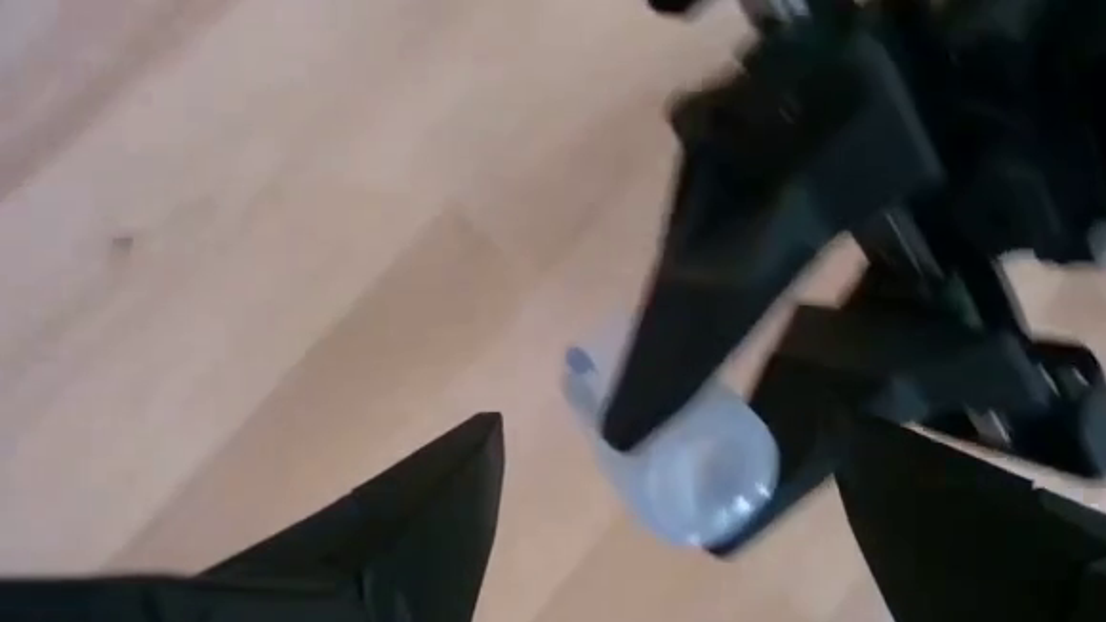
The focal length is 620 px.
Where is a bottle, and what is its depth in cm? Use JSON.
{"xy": [693, 479], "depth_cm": 12.1}
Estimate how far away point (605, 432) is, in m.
0.125
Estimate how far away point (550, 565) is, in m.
0.266
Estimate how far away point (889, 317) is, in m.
0.152
